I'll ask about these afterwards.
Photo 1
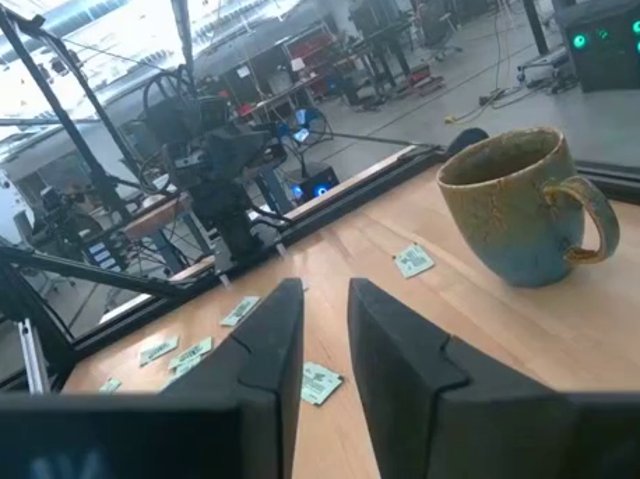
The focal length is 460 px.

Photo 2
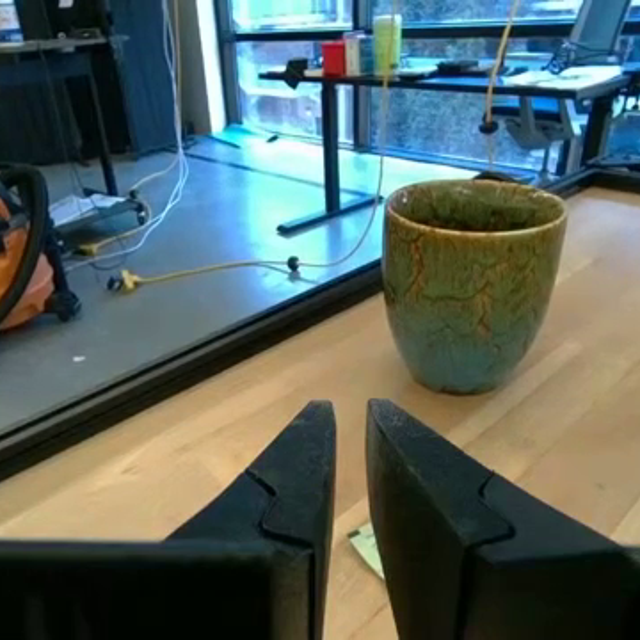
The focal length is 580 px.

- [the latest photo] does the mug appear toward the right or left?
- Right.
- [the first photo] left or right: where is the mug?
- Right.
